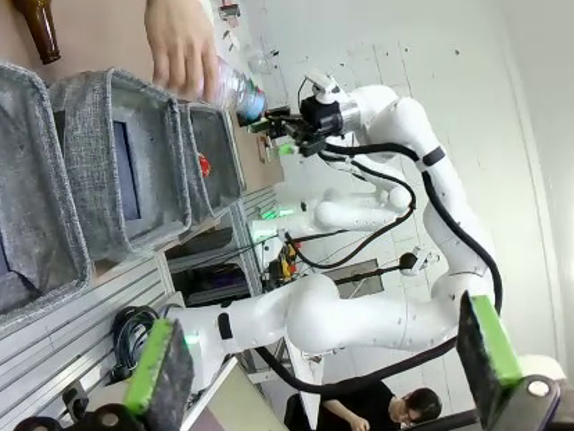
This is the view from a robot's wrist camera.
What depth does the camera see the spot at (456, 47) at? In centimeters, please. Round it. roughly 325 cm
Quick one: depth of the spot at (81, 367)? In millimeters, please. roughly 769 mm
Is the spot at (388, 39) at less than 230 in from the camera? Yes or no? yes
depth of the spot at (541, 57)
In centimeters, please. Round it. roughly 286 cm
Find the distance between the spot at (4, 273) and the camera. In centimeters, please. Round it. roughly 44 cm
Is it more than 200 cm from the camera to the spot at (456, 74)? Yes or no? yes
